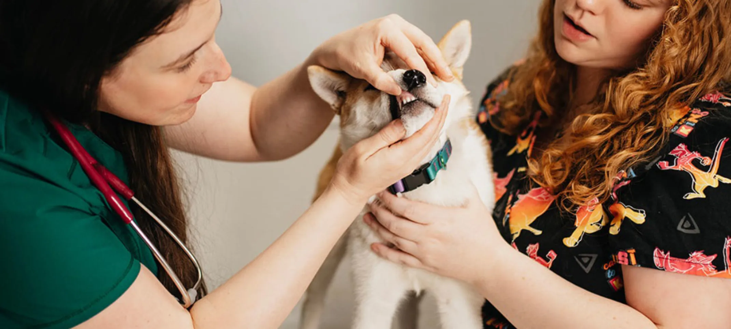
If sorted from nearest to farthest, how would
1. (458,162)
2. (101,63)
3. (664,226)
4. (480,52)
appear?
(101,63), (664,226), (458,162), (480,52)

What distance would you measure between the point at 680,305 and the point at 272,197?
4.89ft

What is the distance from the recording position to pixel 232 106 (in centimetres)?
135

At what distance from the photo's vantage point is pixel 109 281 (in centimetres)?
76

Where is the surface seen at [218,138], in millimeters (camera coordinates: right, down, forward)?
(-354, -64, 1343)

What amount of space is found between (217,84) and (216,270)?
0.74m

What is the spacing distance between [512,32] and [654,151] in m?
1.17

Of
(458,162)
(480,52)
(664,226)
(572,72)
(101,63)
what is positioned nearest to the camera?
(101,63)

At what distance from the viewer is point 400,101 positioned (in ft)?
3.33

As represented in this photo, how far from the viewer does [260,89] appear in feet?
4.58

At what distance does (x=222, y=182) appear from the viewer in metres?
2.06

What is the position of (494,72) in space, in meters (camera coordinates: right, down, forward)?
(0.50, -0.36, 2.17)

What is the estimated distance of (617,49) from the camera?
44.9 inches

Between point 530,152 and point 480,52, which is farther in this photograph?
point 480,52

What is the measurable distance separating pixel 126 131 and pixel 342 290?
42.4 inches

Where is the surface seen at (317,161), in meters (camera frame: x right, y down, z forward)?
(-0.19, -0.01, 2.16)

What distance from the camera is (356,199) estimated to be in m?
0.97

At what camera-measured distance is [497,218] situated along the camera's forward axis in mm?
1266

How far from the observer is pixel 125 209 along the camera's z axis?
34.7 inches

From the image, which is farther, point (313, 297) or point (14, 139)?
point (313, 297)

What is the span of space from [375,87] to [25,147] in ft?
1.90

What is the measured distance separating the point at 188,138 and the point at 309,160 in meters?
0.87

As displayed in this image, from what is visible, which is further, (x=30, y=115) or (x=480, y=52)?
(x=480, y=52)
